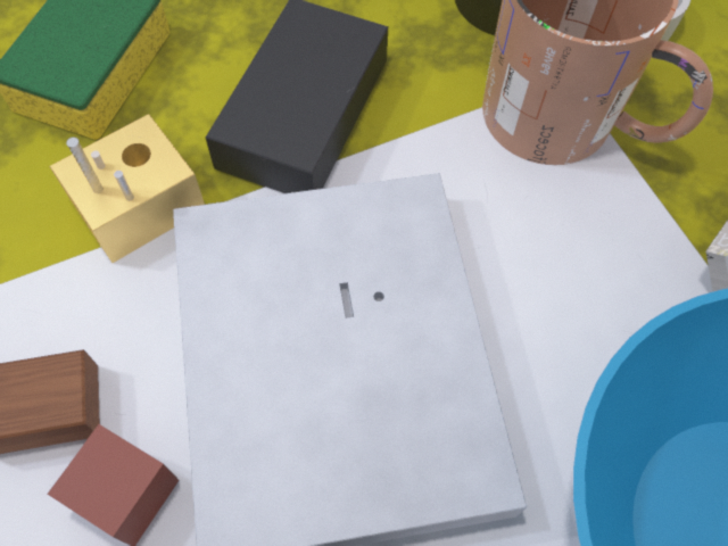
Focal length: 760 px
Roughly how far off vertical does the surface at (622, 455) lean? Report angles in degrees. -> 37°
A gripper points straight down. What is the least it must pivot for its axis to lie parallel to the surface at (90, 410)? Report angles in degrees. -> 1°
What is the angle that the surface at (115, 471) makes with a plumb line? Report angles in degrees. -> 90°
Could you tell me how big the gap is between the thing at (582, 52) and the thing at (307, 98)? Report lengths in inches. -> 2.7 inches
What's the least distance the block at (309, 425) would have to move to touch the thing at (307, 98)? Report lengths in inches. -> 0.3 inches
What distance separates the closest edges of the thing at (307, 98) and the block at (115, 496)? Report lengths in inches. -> 6.8 inches
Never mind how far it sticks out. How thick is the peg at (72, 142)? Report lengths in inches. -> 0.2 inches
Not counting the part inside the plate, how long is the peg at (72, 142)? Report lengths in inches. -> 1.7 inches
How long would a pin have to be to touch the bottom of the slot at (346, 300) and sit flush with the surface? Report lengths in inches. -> 0.3 inches
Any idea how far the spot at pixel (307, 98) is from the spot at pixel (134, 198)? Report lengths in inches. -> 4.7 inches
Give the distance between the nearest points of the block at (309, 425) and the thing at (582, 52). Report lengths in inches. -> 2.3 inches
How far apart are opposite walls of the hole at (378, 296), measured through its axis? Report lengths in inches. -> 0.2 inches
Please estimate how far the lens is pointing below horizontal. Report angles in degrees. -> 63°
